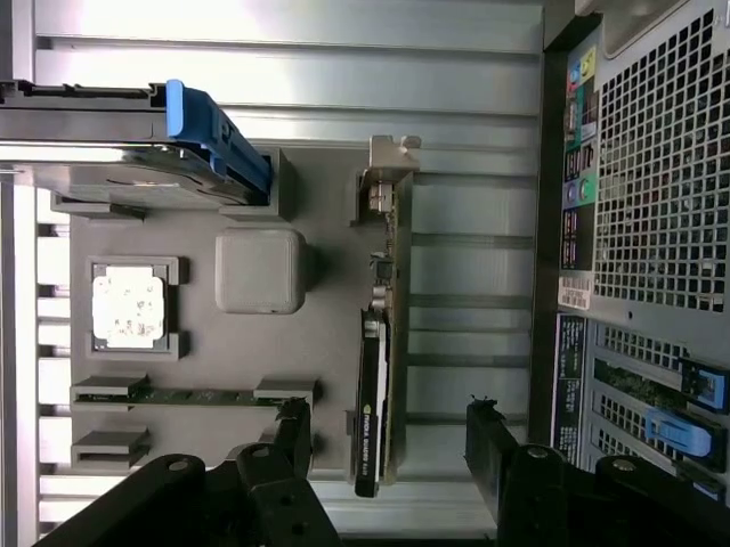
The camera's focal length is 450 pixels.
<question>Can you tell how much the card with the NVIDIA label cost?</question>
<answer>No, I can't tell its price from the photo.</answer>
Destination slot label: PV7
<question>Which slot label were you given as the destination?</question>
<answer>PV7</answer>
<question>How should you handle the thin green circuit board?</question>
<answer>Gently, by its edges</answer>
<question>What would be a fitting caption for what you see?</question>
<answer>Computer parts on a grey fixture</answer>
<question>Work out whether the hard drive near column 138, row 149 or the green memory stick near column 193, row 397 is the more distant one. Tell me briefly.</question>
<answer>The green memory stick.</answer>
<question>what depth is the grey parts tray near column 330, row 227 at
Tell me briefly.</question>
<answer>Around 28.9 cm.</answer>
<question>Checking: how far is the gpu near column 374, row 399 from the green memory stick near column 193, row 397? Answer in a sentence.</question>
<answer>That's roughly 12.7 cm.</answer>
